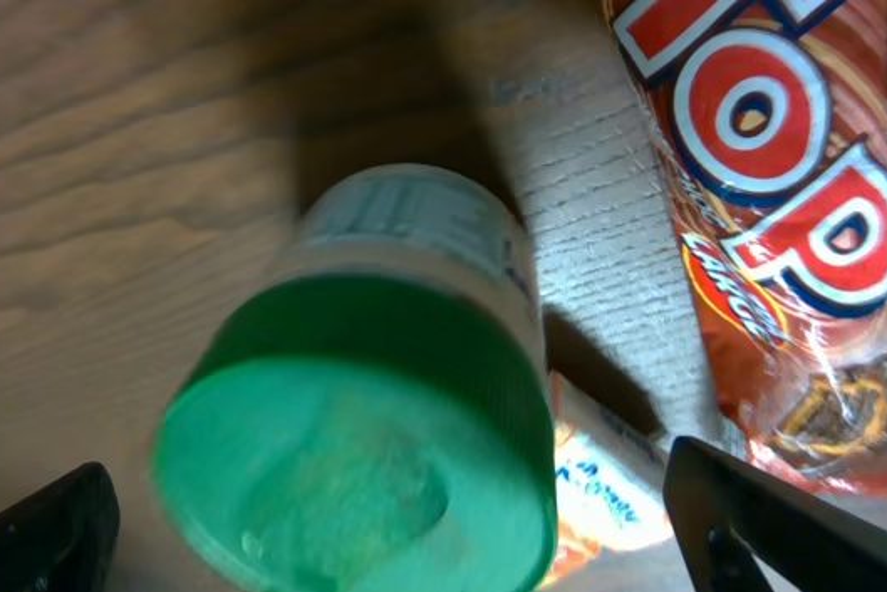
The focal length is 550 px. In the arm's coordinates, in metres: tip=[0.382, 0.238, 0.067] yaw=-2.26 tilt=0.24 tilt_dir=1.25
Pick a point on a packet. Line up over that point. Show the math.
Packet: at (762, 74)
Where the gripper would land: (374, 499)
Gap right in the picture ≈ 0.058 m
Gap up in the picture ≈ 0.065 m
Picture right, in the arm's axes = (cos(yaw), sin(yaw)) = (cos(-2.26), sin(-2.26)) = (-0.636, -0.772)
Picture up, in the arm's axes = (-sin(yaw), cos(yaw)) = (0.772, -0.636)
Move = gap right * picture right + gap up * picture up = 0.058 * (-0.636, -0.772) + 0.065 * (0.772, -0.636) = (0.013, -0.086) m
New position = tip + move = (0.382, 0.238) + (0.013, -0.086) = (0.395, 0.152) m
Distance to move = sqrt(0.013^2 + (-0.086)^2) = 0.087 m
Lined up already (within 0.02 m)? 0.087 >= 0.02, so no
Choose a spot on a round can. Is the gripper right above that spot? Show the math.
Round can: at (352, 458)
Where the gripper would land: (374, 499)
Gap right in the picture ≈ -0.001 m
Gap up in the picture ≈ 0.019 m
Picture right, in the arm's axes = (cos(yaw), sin(yaw)) = (cos(-2.26), sin(-2.26)) = (-0.636, -0.772)
Picture up, in the arm's axes = (-sin(yaw), cos(yaw)) = (0.772, -0.636)
Move = gap right * picture right + gap up * picture up = -0.001 * (-0.636, -0.772) + 0.019 * (0.772, -0.636) = (0.015, -0.011) m
New position = tip + move = (0.382, 0.238) + (0.015, -0.011) = (0.397, 0.227) m
Distance to move = sqrt(0.015^2 + (-0.011)^2) = 0.019 m
Lined up (within 0.02 m)? 0.019 < 0.02, so yes
